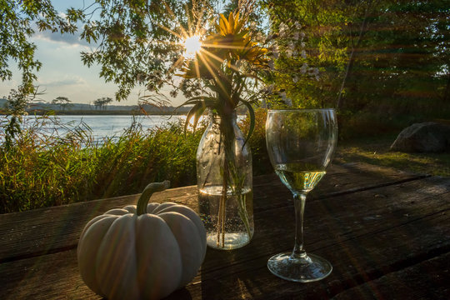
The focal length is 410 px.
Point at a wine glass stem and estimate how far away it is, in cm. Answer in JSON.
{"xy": [299, 226], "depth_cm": 47.3}
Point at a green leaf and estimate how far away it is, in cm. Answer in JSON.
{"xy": [251, 120], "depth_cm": 50.0}
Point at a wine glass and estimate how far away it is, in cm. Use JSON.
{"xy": [301, 175], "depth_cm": 46.4}
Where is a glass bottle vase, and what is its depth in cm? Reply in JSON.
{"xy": [230, 176], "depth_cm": 54.6}
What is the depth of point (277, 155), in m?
0.477
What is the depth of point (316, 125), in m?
0.456
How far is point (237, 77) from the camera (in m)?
0.516
